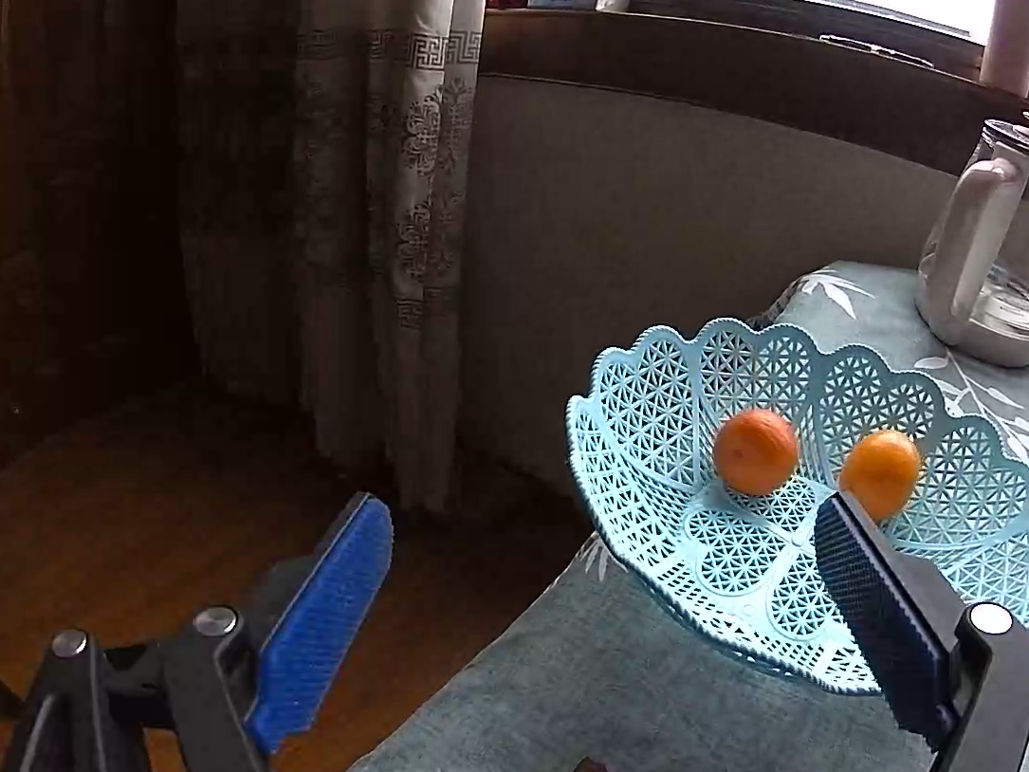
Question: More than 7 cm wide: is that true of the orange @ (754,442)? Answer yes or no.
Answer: No.

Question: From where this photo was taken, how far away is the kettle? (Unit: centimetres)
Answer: 40.0

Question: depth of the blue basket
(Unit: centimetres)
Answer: 22.8

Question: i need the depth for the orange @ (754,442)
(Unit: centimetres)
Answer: 25.1

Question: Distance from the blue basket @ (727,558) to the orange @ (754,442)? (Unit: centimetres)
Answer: 5.3

